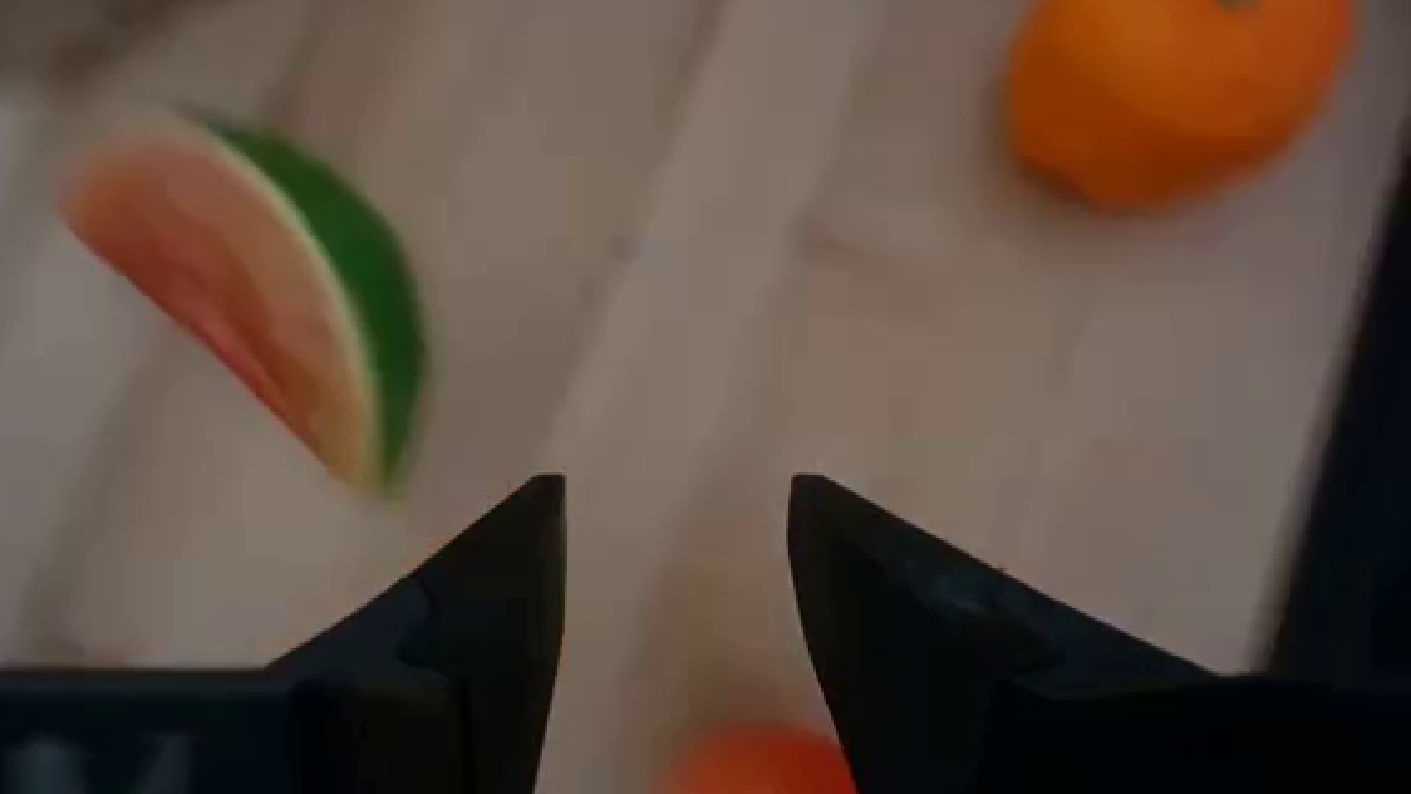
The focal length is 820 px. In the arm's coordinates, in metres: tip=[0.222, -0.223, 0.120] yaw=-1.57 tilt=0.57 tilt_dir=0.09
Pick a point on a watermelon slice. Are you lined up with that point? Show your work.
Watermelon slice: pixel (257, 292)
Spot straight below the gripper: (678, 535)
Offset right in the picture ≈ -0.120 m
Offset up in the picture ≈ 0.069 m
Picture right, in the arm's axes = (cos(yaw), sin(yaw)) = (cos(-1.57), sin(-1.57)) = (0.001, -1.000)
Picture up, in the arm's axes = (-sin(yaw), cos(yaw)) = (1.000, 0.001)
Move = offset right × picture right + offset up × picture up = -0.120 × (0.001, -1.000) + 0.069 × (1.000, 0.001) = (0.069, 0.120) m
Target = tip + move = (0.222, -0.223) + (0.069, 0.120) = (0.291, -0.103) m
Length of the move = √(0.069² + 0.120²) = 0.138 m
Lined up (within 0.02 m)? 0.138 ≥ 0.02, so no
